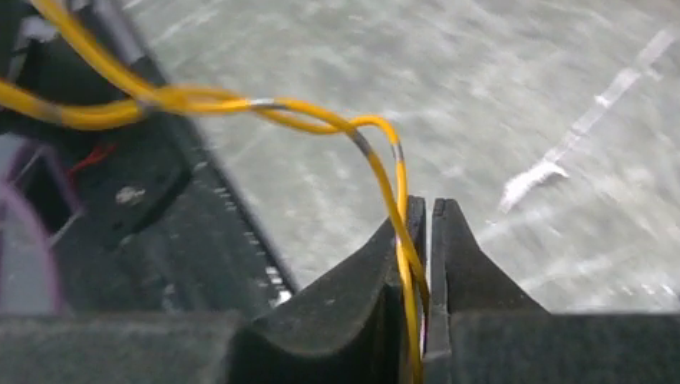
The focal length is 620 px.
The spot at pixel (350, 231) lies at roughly 32.6 cm from the camera.
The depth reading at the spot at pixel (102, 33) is 48.5 cm.
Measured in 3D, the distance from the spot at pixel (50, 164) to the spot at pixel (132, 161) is 7.9 cm.
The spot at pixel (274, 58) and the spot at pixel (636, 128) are 22.3 cm apart.
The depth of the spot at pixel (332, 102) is 35.5 cm.
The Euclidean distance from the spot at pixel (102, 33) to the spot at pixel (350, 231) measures 27.6 cm.
